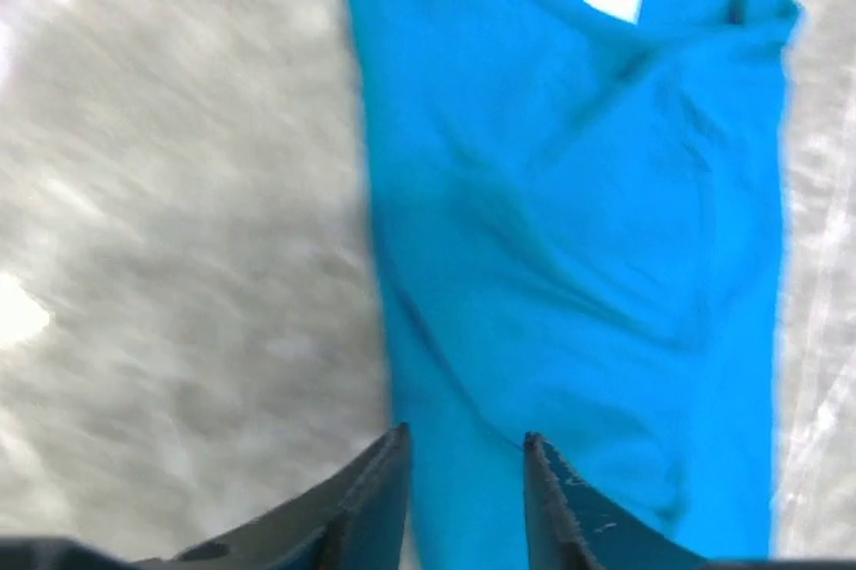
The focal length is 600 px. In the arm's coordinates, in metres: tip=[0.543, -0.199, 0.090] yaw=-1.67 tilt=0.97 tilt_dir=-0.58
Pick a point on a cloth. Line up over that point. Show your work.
Cloth: at (575, 177)
Going straight down, the gripper lands at: (360, 412)
Gap right in the image ≈ 0.084 m
Gap up in the image ≈ 0.090 m
Image right, in the arm's axes = (cos(yaw), sin(yaw)) = (cos(-1.67), sin(-1.67)) = (-0.099, -0.995)
Image up, in the arm's axes = (-sin(yaw), cos(yaw)) = (0.995, -0.099)
Move = gap right · image right + gap up · image up = 0.084 · (-0.099, -0.995) + 0.090 · (0.995, -0.099) = (0.081, -0.092) m
Goal = tip + move = (0.543, -0.199) + (0.081, -0.092) = (0.624, -0.291) m
Length of the move = √(0.081² + (-0.092)²) = 0.123 m
Lined up before the move (within 0.02 m)? 0.123 ≥ 0.02, so no
